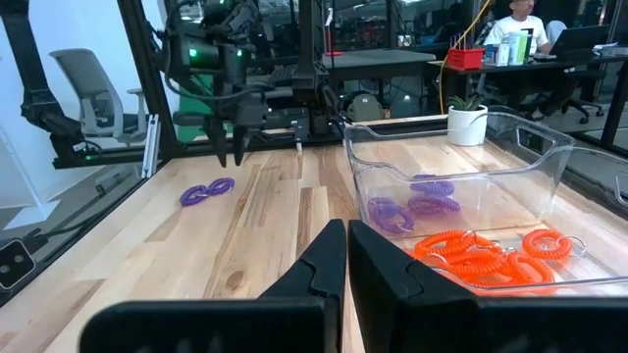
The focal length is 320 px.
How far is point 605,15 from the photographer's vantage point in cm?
242.0

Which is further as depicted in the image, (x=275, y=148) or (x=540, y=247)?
(x=275, y=148)

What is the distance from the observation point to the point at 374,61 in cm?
123.5

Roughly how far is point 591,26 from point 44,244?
320.1 cm

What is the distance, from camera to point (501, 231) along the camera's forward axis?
0.388 meters

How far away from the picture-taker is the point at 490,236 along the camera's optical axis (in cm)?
38.2

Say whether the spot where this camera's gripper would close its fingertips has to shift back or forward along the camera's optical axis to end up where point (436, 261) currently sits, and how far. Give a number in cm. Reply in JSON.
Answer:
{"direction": "forward", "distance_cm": 22.9}

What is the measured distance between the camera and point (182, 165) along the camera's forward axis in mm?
702

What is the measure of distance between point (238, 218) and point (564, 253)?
40.0 cm

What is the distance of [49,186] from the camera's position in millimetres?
2420

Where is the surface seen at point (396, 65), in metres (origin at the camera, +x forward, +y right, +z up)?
(1.150, 0.285, 0.408)

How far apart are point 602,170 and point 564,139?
7.38 inches

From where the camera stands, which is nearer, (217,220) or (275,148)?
(217,220)

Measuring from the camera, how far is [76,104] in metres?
2.648

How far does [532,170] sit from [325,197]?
0.923ft

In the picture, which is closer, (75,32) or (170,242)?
(170,242)

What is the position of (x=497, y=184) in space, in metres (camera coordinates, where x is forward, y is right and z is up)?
(0.360, 0.203, -0.007)

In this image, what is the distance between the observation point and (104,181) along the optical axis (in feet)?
9.301

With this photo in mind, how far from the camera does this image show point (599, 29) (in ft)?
7.534

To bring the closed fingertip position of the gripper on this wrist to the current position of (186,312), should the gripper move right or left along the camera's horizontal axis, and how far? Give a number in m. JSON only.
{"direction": "left", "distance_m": 0.025}

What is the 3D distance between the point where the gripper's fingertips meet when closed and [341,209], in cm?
36.6

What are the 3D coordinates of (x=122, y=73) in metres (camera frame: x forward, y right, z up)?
(3.109, -1.924, 1.035)

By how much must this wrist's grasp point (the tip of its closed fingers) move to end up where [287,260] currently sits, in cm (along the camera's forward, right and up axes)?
(26.5, -4.6, -7.8)

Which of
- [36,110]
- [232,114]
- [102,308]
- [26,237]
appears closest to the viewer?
[102,308]

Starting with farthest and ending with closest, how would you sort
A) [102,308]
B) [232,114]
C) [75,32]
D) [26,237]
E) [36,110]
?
[75,32], [36,110], [232,114], [26,237], [102,308]

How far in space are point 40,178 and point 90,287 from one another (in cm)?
270.9

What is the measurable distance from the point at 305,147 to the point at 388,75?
58.9 centimetres
